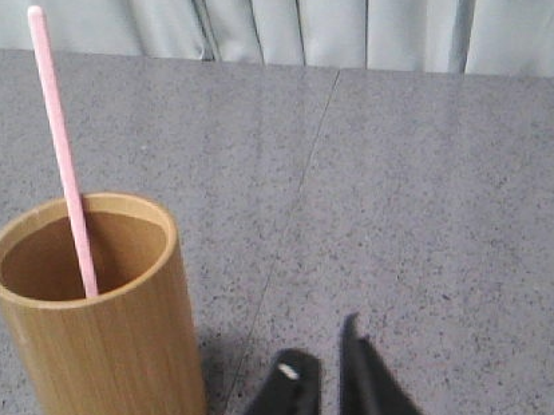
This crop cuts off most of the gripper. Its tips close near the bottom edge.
Laterally, the chopstick near (62,150) lies away from the gripper tips by 12.2 cm to the left.
The Euclidean distance from the gripper fingertips to the bamboo holder near (98,338) is 18.3 cm.
The distance between the lens and the chopstick near (62,150) is 30.9 cm.
